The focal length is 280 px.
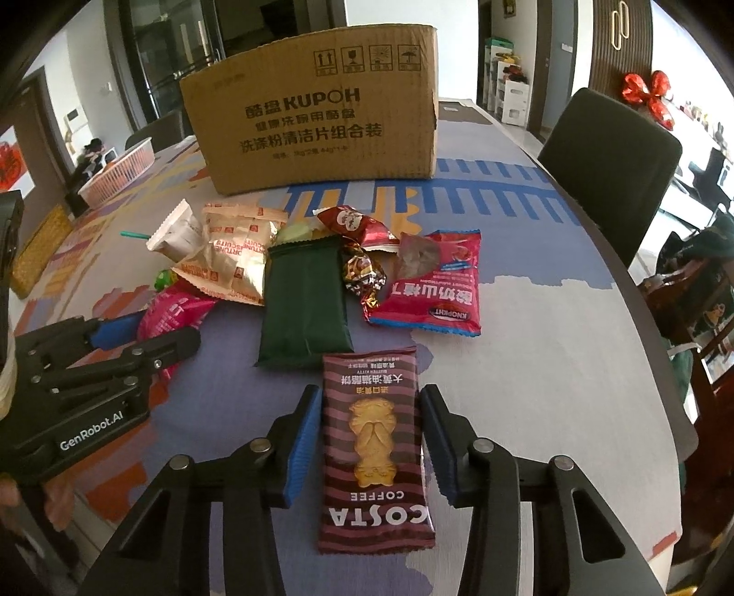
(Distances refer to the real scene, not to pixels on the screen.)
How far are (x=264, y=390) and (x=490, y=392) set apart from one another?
0.372 ft

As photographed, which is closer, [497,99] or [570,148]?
[570,148]

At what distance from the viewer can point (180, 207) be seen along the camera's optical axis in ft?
0.550

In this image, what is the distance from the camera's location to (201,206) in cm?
26.7

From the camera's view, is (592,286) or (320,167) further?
(320,167)

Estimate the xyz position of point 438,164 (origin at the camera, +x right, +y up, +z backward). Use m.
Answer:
(0.072, 0.163, -0.267)

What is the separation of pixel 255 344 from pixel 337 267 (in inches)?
2.61

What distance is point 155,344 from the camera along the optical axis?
115 millimetres

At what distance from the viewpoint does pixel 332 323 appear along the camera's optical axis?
0.477 ft

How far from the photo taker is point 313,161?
0.758 ft

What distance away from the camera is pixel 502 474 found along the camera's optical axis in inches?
2.39

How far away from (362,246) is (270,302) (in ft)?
0.205

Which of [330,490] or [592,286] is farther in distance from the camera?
[592,286]

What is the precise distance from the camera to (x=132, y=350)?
99mm

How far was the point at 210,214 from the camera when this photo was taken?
165mm

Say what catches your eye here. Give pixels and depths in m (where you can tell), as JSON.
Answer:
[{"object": "dark green packet", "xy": [302, 302], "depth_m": 0.154}, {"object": "red-pink packet", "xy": [436, 284], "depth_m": 0.146}, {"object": "dark chair", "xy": [610, 169]}]

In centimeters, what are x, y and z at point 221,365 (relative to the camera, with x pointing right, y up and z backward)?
(-8.6, -2.9, -14.5)

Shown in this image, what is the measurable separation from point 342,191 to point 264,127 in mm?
99
